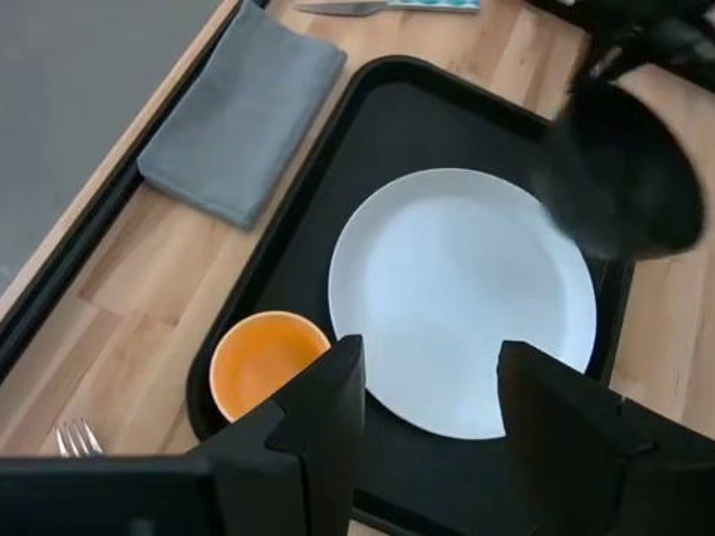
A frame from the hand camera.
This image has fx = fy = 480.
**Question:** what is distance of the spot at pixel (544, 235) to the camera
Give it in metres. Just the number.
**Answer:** 0.495

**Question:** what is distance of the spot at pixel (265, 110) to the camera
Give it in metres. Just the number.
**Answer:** 0.502

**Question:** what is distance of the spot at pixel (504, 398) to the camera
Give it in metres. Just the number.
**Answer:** 0.098

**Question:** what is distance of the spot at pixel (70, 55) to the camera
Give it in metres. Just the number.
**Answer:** 1.441

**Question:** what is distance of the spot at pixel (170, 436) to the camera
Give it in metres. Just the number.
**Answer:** 0.403

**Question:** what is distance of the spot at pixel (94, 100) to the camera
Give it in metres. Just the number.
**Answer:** 1.403

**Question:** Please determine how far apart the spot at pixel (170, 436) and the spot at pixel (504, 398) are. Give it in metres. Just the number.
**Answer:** 0.373

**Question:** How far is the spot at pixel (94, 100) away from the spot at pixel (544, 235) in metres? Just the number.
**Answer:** 1.375

